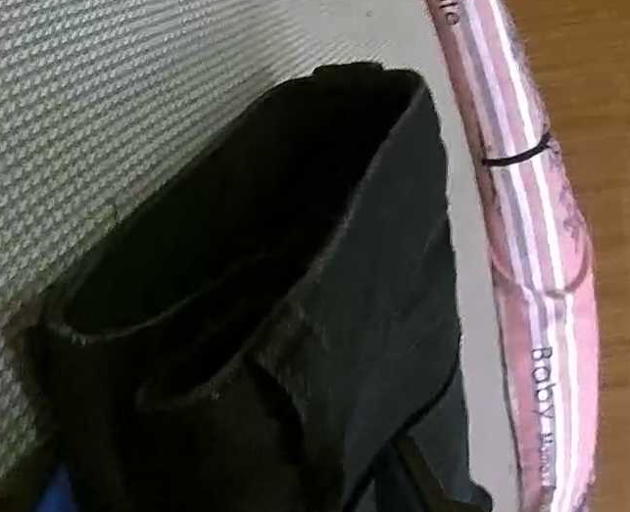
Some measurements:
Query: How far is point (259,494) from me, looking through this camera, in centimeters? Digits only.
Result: 9.7
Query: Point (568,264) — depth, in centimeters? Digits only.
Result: 54.5
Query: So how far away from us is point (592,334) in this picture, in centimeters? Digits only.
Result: 60.3
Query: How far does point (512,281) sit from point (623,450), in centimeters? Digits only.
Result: 46.9
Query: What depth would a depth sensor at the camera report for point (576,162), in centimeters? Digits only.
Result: 66.6
